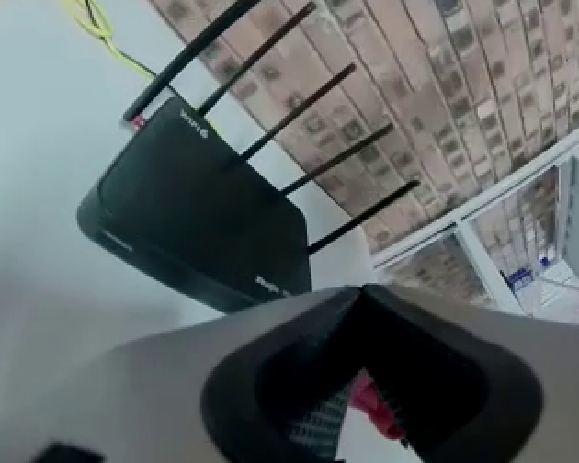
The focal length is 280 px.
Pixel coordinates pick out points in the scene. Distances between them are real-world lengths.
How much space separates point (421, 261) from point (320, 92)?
0.90 meters

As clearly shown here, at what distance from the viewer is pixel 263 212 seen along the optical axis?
0.35 m

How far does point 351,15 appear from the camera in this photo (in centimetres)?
37.9

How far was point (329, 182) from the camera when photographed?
0.68 metres

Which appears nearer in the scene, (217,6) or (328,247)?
(217,6)

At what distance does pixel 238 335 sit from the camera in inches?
3.13

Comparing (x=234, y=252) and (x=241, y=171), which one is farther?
(x=241, y=171)

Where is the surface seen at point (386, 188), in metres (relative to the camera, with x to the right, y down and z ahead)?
(0.256, -0.108, 0.704)

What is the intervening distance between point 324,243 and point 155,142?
258 millimetres

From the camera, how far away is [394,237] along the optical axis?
2.872 ft

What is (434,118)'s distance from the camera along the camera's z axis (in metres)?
0.54

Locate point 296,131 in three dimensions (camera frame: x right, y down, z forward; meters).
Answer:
(0.010, -0.210, 0.568)

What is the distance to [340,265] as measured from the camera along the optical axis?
1.885 feet

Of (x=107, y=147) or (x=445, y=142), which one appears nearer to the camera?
(x=107, y=147)

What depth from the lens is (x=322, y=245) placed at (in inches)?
16.24

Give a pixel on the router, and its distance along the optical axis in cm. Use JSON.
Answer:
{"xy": [193, 219], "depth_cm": 25.5}

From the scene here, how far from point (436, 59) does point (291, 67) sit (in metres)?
0.30

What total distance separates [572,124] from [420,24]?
0.67 meters
